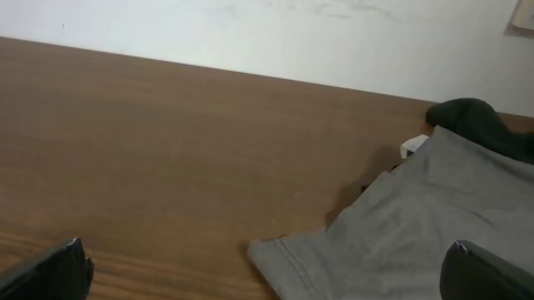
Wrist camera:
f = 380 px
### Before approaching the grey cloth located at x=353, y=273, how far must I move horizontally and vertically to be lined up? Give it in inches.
2.7 right; 6.4 down

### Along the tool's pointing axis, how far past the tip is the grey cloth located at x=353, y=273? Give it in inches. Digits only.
5.8

